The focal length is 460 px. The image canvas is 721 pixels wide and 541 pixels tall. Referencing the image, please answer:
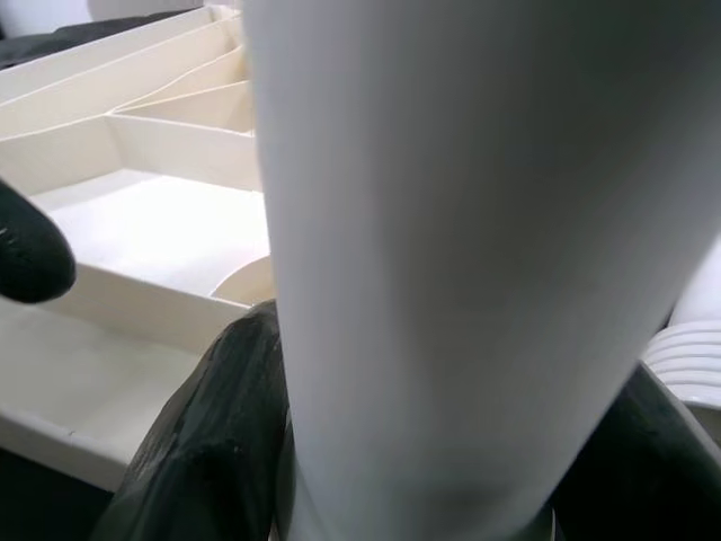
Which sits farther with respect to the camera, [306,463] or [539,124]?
[306,463]

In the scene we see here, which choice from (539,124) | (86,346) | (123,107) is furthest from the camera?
(123,107)

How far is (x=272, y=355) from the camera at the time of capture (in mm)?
68

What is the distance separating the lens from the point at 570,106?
40mm

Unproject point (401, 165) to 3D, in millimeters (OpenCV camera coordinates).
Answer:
(4, -10, 45)

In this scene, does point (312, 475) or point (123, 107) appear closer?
point (312, 475)

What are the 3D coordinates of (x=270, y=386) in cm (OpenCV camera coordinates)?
(-1.3, 1.7, 6.5)

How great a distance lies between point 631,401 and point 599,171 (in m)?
0.035

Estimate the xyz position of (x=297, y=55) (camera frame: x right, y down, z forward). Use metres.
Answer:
(-0.006, -0.021, 0.046)

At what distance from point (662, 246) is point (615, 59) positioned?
0.022 m

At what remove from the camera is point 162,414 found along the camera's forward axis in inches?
2.45

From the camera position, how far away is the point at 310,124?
0.158 feet

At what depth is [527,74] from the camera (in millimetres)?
39

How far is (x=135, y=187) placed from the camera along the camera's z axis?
0.278 meters

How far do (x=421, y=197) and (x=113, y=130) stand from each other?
291 mm

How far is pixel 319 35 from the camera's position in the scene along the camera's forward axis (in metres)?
0.043

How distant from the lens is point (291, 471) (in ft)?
0.214

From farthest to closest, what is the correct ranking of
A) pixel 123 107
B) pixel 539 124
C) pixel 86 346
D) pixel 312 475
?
pixel 123 107, pixel 86 346, pixel 312 475, pixel 539 124

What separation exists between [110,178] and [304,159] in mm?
283

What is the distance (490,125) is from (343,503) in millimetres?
50

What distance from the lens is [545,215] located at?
45 millimetres

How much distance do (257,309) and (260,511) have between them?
3.2cm

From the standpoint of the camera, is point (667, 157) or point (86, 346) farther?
point (86, 346)
